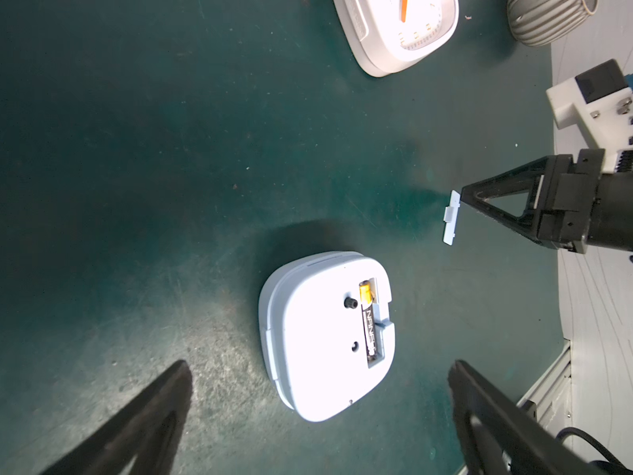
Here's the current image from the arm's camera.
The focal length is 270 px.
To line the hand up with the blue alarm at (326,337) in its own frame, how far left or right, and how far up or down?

The gripper should go 0.4 centimetres right and 3.8 centimetres down.

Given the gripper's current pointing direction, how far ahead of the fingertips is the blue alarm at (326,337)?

About 5.3 centimetres, forward only.

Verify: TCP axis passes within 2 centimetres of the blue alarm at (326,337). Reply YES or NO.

NO

